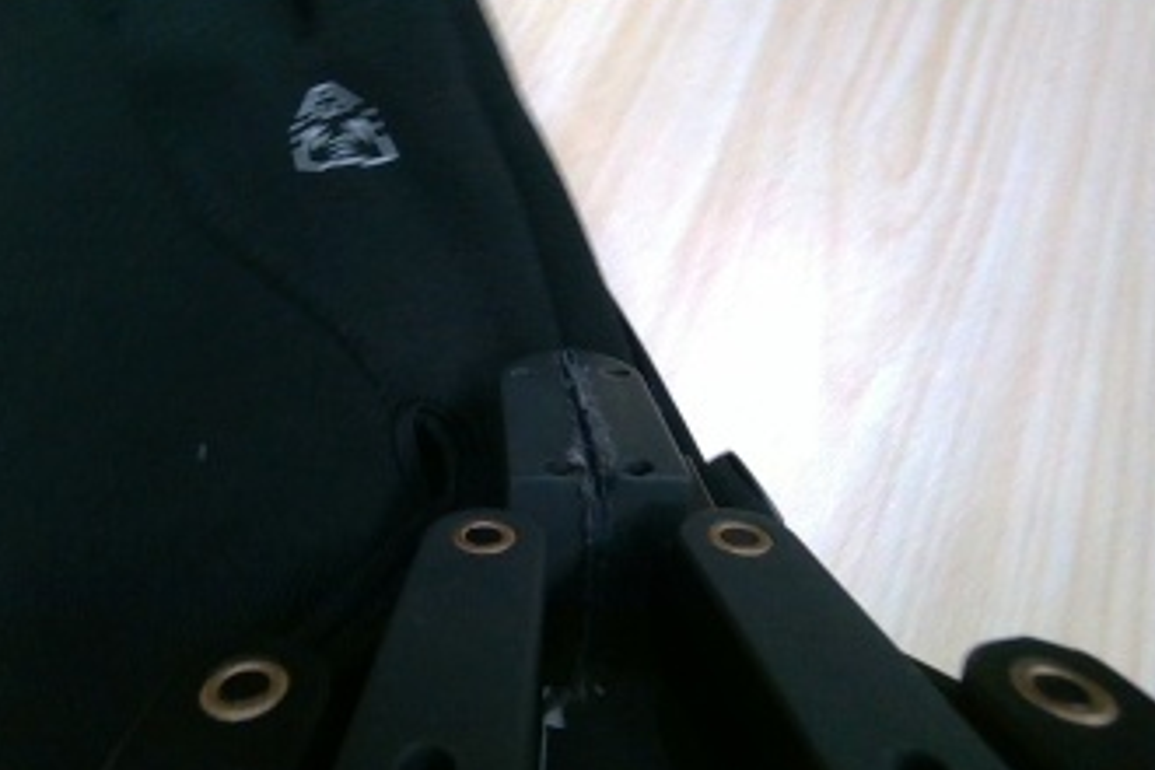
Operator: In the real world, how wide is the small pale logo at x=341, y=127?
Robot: 1.5 cm.
